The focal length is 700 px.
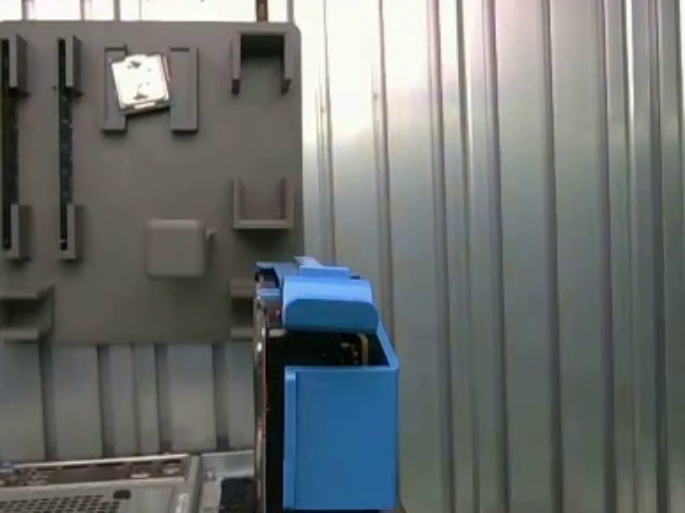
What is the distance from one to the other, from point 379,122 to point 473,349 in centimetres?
17.4

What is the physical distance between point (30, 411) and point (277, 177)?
0.235 meters

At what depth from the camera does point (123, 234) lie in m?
0.462

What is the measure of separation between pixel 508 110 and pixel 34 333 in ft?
1.165

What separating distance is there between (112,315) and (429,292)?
221 mm

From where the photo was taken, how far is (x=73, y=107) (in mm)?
451

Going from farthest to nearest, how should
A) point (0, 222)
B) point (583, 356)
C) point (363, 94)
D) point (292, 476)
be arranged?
point (583, 356)
point (363, 94)
point (0, 222)
point (292, 476)

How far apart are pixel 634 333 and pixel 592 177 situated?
117 mm

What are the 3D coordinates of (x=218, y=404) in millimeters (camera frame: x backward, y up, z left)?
(-486, -103, 87)

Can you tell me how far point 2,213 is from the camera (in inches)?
16.87

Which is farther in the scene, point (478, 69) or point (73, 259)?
point (478, 69)

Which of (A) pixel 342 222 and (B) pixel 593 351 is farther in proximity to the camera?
(B) pixel 593 351

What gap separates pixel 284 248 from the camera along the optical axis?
0.480 metres

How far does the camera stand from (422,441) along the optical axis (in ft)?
1.667

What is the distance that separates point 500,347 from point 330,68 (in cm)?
23.2

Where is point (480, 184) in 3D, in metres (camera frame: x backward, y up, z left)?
(-0.505, 0.051, -0.097)

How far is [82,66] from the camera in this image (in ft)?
1.474

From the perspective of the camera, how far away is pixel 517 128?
1.666 ft

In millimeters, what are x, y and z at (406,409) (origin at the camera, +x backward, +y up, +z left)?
(-505, -108, -44)

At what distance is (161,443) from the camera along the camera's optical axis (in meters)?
0.481

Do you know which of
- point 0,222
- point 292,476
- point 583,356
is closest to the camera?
point 292,476

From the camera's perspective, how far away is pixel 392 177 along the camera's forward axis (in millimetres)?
496

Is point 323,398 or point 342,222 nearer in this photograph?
point 323,398
